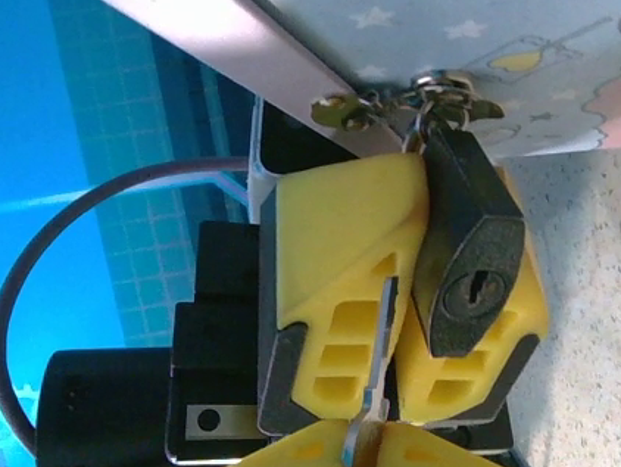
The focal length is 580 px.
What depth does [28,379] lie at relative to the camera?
789 millimetres

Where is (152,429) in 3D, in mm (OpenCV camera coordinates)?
(-56, 70, 210)

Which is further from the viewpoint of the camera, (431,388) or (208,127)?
(208,127)

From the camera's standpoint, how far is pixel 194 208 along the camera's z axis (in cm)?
74.7

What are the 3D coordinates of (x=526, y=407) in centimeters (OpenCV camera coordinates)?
(14.3, 11.5, 36.9)

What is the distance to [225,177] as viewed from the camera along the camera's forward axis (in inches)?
29.13

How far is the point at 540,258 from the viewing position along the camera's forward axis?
301 mm

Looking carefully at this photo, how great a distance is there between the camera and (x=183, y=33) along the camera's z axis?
3.28 inches

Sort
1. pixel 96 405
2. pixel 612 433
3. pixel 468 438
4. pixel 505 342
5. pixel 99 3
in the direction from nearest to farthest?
pixel 505 342 → pixel 468 438 → pixel 96 405 → pixel 612 433 → pixel 99 3

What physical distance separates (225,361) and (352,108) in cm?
8.3

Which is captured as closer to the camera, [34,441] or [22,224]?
[34,441]

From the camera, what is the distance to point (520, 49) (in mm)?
90

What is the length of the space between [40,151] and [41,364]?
279 mm

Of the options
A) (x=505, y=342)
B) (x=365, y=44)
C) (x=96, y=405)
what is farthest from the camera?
(x=96, y=405)

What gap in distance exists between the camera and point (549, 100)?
112mm

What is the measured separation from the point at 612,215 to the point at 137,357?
7.56 inches

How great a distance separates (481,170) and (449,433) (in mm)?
90

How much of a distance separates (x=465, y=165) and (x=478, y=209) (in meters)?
0.01

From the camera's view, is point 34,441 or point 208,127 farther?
point 208,127

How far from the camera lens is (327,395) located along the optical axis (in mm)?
128

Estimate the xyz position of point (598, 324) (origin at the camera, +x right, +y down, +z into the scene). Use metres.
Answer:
(0.125, 0.040, 0.240)

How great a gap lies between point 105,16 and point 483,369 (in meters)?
0.72

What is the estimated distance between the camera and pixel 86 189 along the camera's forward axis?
746 mm
